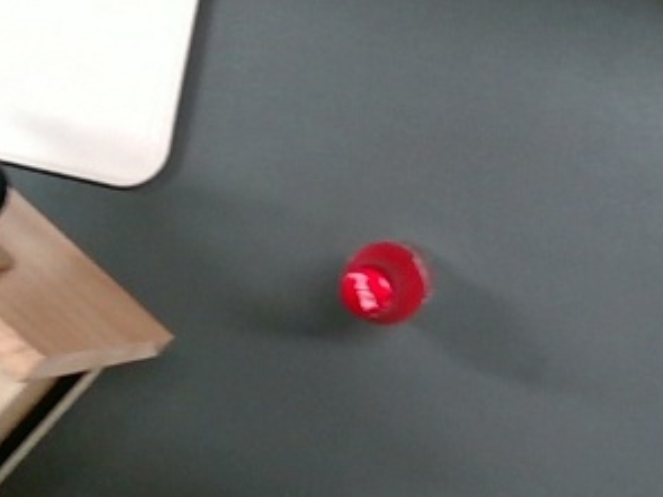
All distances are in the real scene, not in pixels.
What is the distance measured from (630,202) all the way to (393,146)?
181mm

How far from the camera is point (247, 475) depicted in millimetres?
671

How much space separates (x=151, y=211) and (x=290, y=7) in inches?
7.27

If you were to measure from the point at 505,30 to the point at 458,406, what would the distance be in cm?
28.2

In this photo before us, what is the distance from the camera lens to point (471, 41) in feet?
2.093

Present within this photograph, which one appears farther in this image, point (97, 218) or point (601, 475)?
point (97, 218)

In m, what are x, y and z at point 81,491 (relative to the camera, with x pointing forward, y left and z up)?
(0.694, 0.193, -0.191)

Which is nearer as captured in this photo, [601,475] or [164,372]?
[601,475]

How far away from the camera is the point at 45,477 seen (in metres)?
0.699

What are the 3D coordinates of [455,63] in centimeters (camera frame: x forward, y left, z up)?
(64.0, -9.3, 13.6)

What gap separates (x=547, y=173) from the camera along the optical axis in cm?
62.9

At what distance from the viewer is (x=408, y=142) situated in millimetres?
647

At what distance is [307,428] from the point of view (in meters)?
0.662

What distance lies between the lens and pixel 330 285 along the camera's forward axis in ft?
2.159

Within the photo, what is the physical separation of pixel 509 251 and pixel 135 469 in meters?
0.334

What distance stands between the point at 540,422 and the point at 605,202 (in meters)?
0.172

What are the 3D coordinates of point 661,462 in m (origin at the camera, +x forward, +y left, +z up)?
(0.616, -0.248, -0.161)

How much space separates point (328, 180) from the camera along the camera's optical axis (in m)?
0.657

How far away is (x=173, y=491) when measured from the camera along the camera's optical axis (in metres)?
0.681

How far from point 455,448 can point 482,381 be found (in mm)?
56
